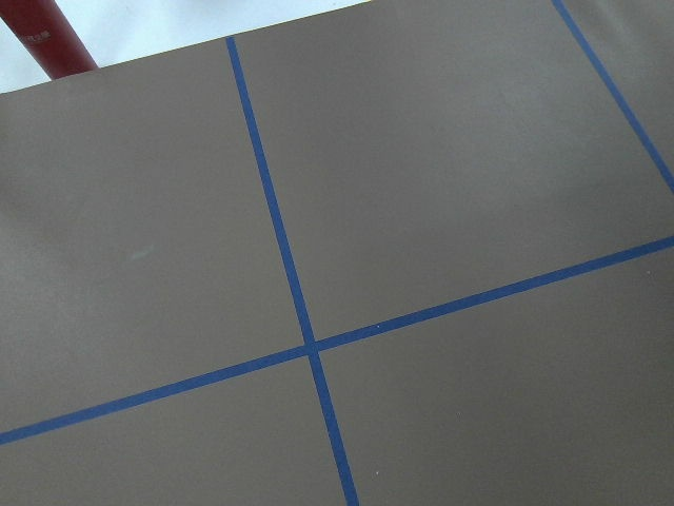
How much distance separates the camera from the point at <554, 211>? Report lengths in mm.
491
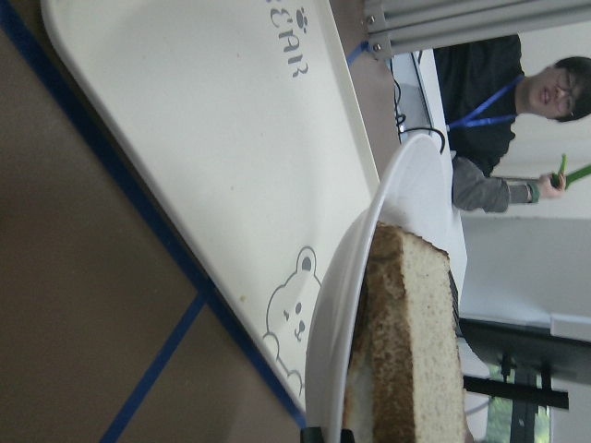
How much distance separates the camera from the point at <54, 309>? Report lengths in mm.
193
